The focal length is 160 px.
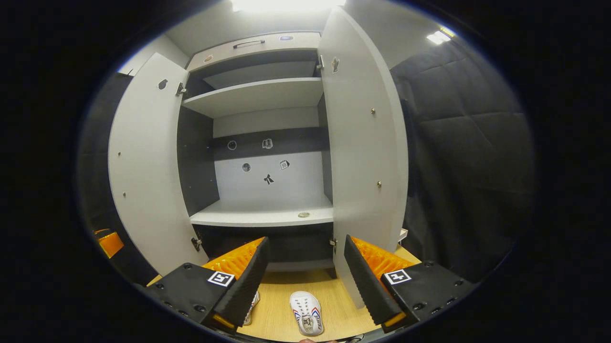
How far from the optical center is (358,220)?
232 millimetres

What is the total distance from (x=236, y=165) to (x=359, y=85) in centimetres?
62.0

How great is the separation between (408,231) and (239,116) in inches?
49.77

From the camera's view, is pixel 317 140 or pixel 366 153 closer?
pixel 366 153

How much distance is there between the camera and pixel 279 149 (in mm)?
648

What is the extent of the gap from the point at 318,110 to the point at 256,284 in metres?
0.680

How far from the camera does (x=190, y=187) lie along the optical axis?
42.4 centimetres

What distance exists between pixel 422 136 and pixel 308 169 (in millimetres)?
717

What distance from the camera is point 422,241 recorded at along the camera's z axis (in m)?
0.650

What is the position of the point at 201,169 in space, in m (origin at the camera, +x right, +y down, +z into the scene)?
(-0.431, -0.026, 0.515)

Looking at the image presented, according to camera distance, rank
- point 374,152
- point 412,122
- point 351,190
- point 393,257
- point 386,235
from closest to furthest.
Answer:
1. point 393,257
2. point 386,235
3. point 374,152
4. point 351,190
5. point 412,122

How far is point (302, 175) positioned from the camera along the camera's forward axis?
2.198 ft

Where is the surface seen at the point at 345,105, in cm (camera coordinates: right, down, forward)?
(7.2, -14.4, 24.5)

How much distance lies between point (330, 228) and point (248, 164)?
1.510ft

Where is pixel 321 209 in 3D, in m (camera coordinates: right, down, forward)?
(0.052, 0.130, 0.486)

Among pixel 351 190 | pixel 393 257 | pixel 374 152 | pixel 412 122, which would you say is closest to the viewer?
pixel 393 257

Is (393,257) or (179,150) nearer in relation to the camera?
(393,257)

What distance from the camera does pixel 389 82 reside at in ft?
0.388

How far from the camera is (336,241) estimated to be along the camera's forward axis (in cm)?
36.1

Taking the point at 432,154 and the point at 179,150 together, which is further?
the point at 432,154

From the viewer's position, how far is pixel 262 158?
25.44 inches

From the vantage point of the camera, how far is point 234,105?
49.9 centimetres

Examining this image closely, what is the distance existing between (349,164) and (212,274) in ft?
0.859
